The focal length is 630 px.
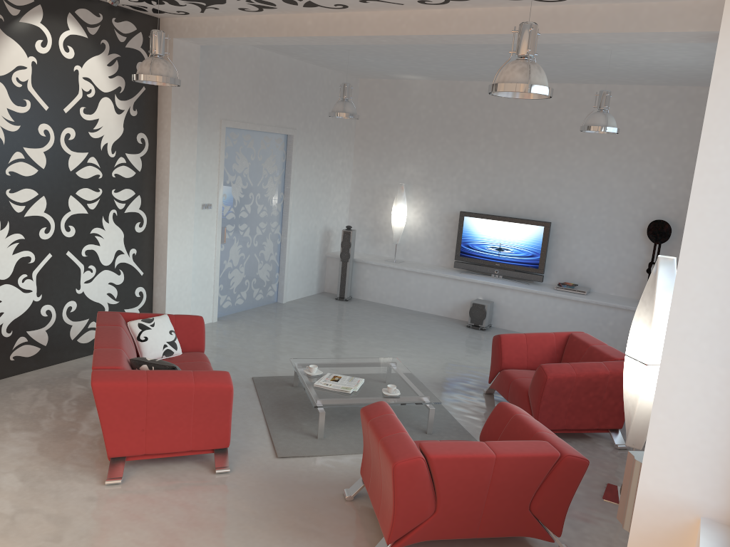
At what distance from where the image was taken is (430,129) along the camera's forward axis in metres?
9.88

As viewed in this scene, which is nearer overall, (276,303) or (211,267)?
(211,267)

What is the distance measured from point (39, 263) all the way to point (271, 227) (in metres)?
3.65

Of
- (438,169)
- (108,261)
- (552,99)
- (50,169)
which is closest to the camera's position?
(50,169)

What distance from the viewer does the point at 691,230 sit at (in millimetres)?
2001

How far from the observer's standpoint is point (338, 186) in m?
10.3

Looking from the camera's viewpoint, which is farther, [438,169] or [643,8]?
[438,169]

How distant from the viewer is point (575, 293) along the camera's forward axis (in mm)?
8727

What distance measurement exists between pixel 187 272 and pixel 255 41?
2.69m

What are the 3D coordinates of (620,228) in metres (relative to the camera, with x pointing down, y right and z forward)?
(-0.62, 3.53, 8.73)

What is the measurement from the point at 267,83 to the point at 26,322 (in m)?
4.28

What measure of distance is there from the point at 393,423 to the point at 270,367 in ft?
10.1

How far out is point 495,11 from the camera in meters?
4.96

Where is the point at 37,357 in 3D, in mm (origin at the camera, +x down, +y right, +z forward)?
(804, -3119, 6020)

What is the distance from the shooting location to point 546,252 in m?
9.03

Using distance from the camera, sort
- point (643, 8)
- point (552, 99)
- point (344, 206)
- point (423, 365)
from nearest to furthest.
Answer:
point (643, 8) → point (423, 365) → point (552, 99) → point (344, 206)

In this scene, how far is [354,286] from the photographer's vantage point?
1019 centimetres

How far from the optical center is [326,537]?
150 inches

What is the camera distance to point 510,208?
371 inches

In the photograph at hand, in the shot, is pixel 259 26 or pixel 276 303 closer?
pixel 259 26

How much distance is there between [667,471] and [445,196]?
7999mm

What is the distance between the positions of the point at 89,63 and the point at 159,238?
1941 mm

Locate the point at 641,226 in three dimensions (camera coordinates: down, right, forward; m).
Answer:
(-0.63, 3.77, 8.60)
